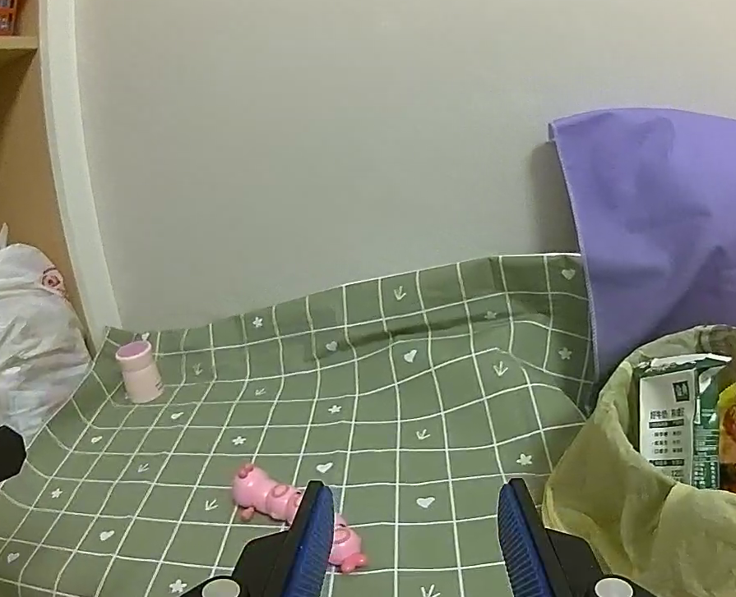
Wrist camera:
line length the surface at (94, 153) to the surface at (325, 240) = 34.4 cm
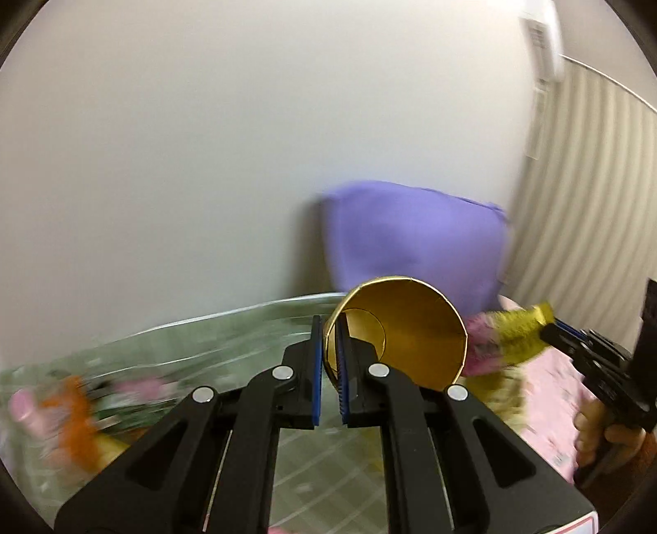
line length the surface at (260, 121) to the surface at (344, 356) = 27.9 cm
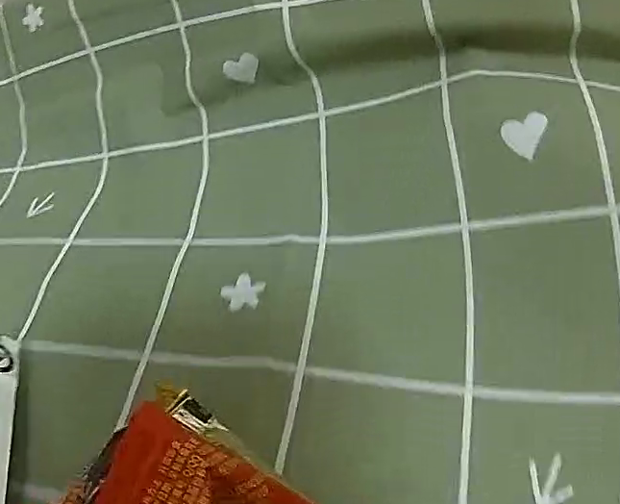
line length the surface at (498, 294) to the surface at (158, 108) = 15.0 cm
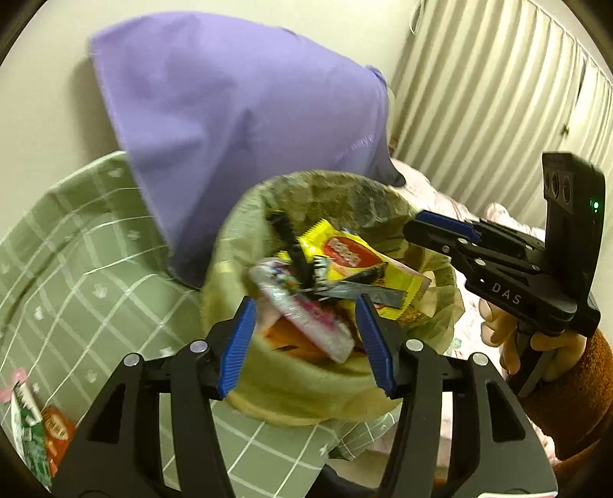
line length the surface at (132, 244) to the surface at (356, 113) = 60.7 cm
